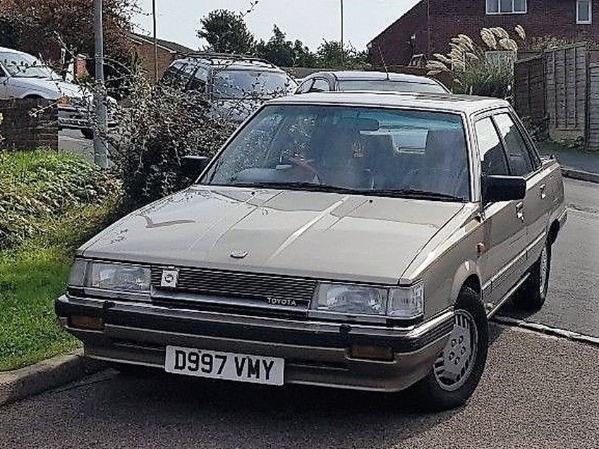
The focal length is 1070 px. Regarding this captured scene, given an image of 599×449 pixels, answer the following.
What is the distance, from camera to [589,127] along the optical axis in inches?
947

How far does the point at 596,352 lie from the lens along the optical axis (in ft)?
22.9

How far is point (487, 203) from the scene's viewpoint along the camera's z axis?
20.4ft

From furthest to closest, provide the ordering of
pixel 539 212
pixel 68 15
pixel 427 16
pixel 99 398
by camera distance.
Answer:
pixel 427 16 → pixel 68 15 → pixel 539 212 → pixel 99 398

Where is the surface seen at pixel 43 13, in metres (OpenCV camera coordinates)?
(-8.32, -6.88, 34.69)

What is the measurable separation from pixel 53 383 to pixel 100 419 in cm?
72

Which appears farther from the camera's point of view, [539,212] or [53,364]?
[539,212]

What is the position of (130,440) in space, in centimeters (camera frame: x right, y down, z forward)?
(-81, 103, 510)

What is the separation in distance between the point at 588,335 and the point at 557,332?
0.72 feet

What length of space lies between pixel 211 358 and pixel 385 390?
2.75ft

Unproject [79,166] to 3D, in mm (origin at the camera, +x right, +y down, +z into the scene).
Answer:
(-2351, -618, 11398)

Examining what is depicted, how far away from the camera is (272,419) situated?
17.7ft

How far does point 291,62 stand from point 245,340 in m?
61.4

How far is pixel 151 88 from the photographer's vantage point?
1005 centimetres

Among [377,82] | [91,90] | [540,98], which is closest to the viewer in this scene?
[91,90]

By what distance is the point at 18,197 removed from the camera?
393 inches

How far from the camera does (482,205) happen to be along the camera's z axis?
242 inches

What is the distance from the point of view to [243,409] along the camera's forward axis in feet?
18.2

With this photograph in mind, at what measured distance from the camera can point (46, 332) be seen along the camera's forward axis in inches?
263

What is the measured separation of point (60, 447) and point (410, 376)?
5.55ft

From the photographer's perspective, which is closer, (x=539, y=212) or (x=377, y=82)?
(x=539, y=212)

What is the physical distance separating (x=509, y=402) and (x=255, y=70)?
1169cm

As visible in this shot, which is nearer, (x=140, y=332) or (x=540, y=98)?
(x=140, y=332)
